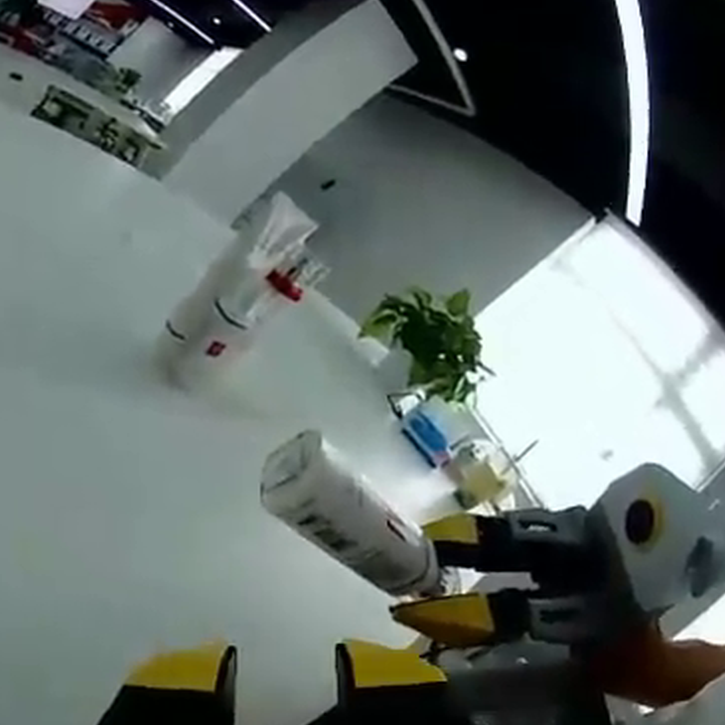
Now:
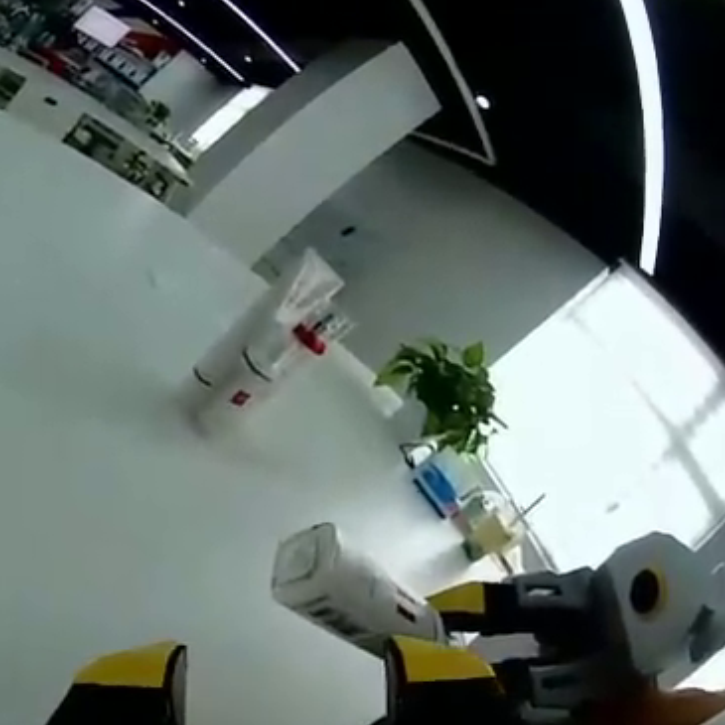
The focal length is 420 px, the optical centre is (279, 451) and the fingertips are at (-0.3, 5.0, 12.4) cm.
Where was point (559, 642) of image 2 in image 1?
[555, 579]
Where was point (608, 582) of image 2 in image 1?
[603, 520]
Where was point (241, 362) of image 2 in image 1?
[213, 312]
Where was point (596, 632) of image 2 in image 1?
[594, 570]
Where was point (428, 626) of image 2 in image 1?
[419, 552]
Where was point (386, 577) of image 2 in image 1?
[375, 494]
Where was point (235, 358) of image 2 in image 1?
[207, 309]
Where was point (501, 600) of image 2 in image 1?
[495, 534]
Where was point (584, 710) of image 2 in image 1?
[586, 646]
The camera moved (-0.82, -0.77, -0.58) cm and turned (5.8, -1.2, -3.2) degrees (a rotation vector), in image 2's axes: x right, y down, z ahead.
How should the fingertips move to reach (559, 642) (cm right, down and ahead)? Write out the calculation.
Match in image 1: (555, 579)
Lens distortion: too large to triangulate
Depth by eye ≈ 18.5 cm
Right of the camera ≈ 16.3 cm
Down from the camera ≈ 11.1 cm
Offset = (right, down, depth) − fingertips = (16.3, 11.1, 18.5) − (-0.3, 5.0, 12.4) = (16.6, 6.1, 6.1) cm
Between the fingers? no
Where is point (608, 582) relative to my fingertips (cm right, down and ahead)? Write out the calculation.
Match in image 1: (603, 520)
Lens distortion: too large to triangulate
Depth by eye ≈ 16.9 cm
Right of the camera ≈ 18.1 cm
Down from the camera ≈ 7.2 cm
Offset = (right, down, depth) − fingertips = (18.1, 7.2, 16.9) − (-0.3, 5.0, 12.4) = (18.4, 2.2, 4.5) cm
Between the fingers? no
